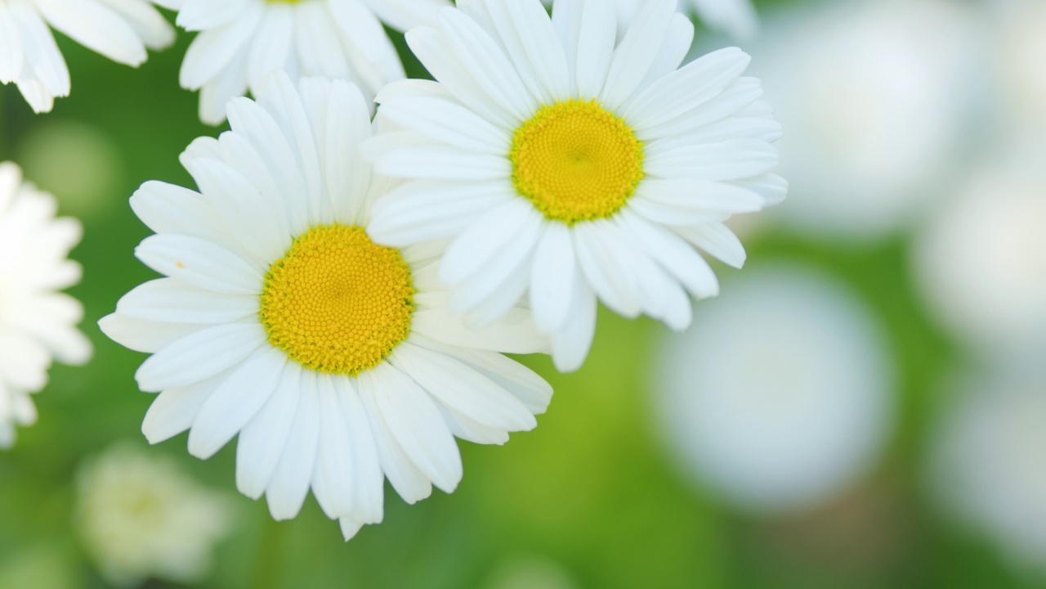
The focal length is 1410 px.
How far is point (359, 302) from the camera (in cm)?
13.8
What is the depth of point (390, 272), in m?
0.139
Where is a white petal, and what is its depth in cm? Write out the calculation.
Pixel: (463, 388)
Edges: (395, 351), (533, 428)
Size in the image = √((533 − 395)² + (428 − 351)²) = 158 px
Real size ≈ 1.5 cm
Distance = focal length × real size ÷ size in the image = 1410 × 1.5 ÷ 158 = 13.4 cm
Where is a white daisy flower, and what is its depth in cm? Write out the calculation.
Pixel: (310, 320)
Edges: (191, 147), (430, 489)
Size in the image = √((430 − 191)² + (489 − 147)²) = 417 px
Real size ≈ 4.0 cm
Distance = focal length × real size ÷ size in the image = 1410 × 4.0 ÷ 417 = 13.5 cm
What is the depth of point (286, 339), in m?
0.137
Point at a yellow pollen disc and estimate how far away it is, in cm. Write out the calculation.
Pixel: (338, 301)
Edges: (260, 313), (413, 290)
Size in the image = √((413 − 260)² + (313 − 290)²) = 155 px
Real size ≈ 1.5 cm
Distance = focal length × real size ÷ size in the image = 1410 × 1.5 ÷ 155 = 13.6 cm
